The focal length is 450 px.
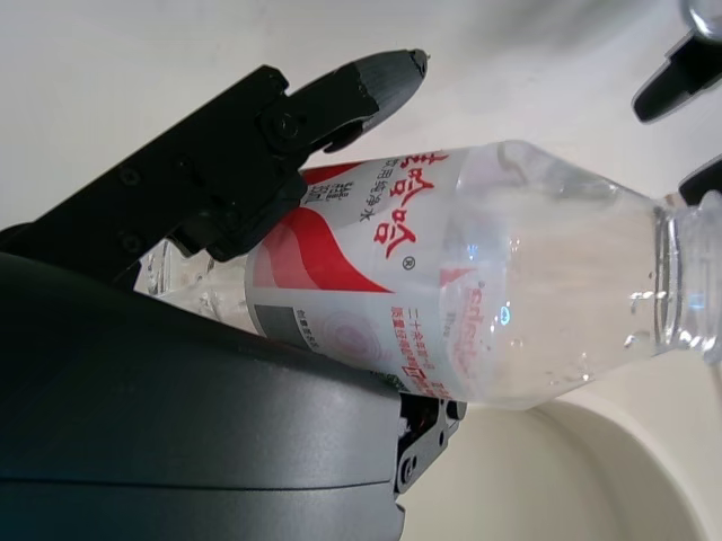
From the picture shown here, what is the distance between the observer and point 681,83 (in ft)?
0.757
